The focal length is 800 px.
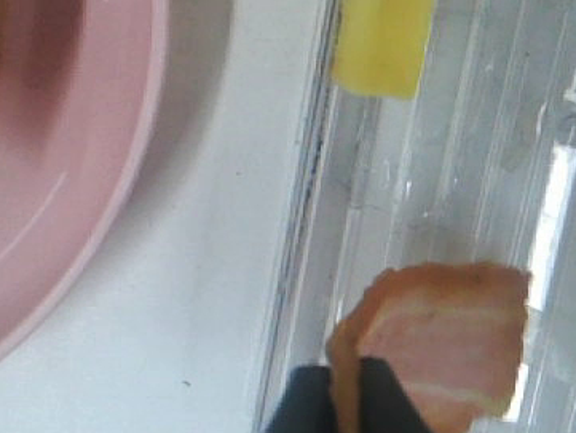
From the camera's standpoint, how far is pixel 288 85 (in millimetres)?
199

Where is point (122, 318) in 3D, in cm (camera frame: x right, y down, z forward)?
(-4.3, 2.7, 21.1)

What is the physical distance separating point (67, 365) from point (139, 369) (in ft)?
0.06

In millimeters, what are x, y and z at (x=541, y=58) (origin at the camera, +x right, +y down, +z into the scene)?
(63, -39, 197)

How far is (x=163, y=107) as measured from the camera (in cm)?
20.1

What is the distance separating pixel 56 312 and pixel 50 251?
1.09 inches

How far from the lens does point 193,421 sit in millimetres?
215

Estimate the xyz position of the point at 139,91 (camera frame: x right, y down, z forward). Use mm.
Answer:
(-32, -27, 172)

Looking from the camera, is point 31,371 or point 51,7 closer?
point 51,7

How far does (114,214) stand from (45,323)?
0.05m

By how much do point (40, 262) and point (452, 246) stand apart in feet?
0.33

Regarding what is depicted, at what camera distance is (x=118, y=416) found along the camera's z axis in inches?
8.48

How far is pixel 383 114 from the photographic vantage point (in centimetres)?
20.0

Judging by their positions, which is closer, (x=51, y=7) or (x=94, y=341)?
(x=51, y=7)

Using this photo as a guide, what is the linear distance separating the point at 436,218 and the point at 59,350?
10.4 cm

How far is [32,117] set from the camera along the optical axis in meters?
0.20

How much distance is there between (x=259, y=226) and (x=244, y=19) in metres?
0.05

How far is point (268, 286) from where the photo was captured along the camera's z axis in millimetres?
208

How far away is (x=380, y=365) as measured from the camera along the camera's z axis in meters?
0.12

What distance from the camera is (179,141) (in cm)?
20.2
